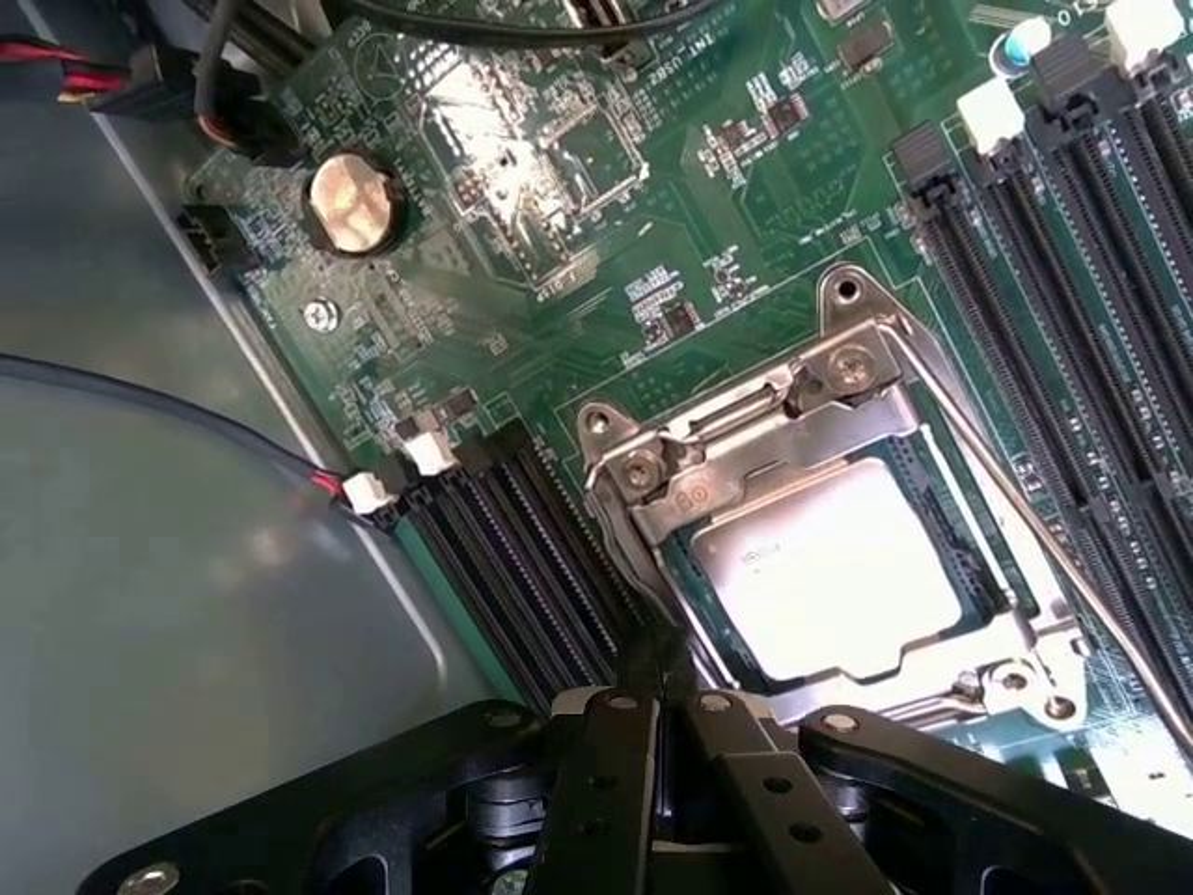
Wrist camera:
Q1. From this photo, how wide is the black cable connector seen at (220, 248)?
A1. 0.010 m

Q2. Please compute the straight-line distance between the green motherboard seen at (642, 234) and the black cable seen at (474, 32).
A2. 0.047 m

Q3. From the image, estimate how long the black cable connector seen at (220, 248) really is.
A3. 0.018 m

